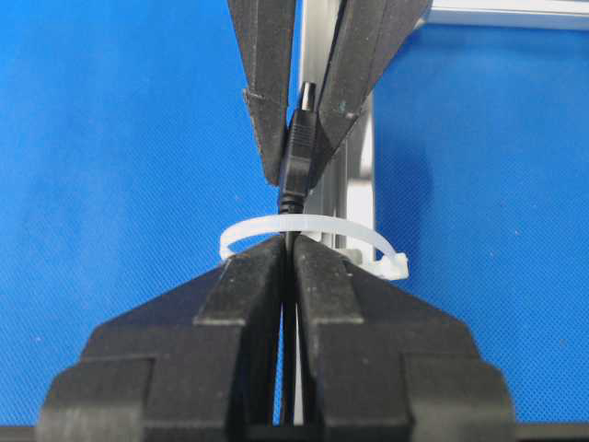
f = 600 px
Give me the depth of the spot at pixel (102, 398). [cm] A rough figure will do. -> 7 cm.
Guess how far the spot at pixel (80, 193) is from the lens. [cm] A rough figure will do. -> 25 cm.
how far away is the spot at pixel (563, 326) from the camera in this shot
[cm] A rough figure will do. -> 22 cm.
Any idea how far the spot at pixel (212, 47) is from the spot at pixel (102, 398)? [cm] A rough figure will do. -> 24 cm.
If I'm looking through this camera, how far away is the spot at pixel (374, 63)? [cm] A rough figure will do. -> 14 cm.
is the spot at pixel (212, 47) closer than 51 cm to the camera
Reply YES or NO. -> YES.
